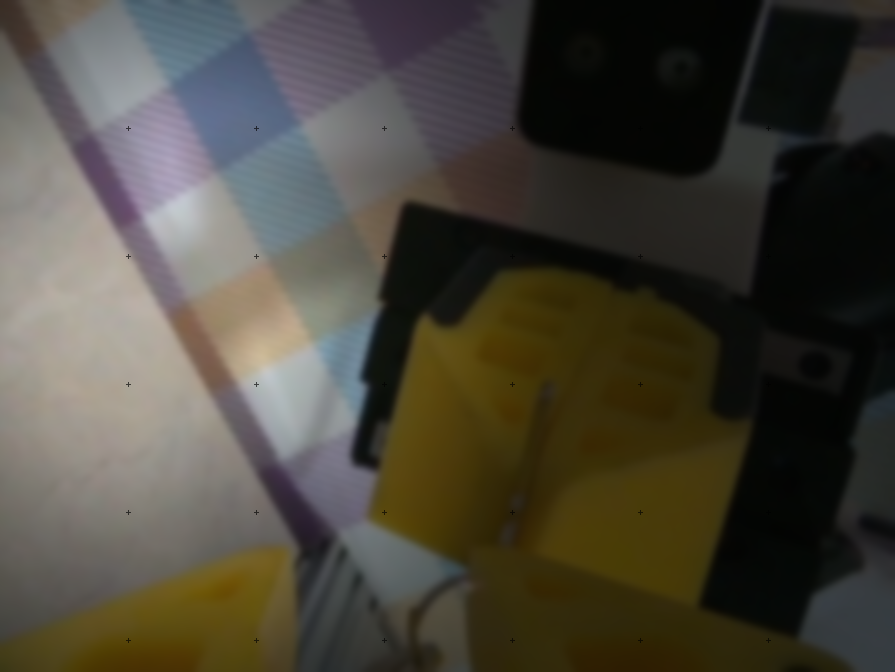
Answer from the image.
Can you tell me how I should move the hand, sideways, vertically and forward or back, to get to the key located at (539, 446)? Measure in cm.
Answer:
right: 2, up: 1, forward: 1
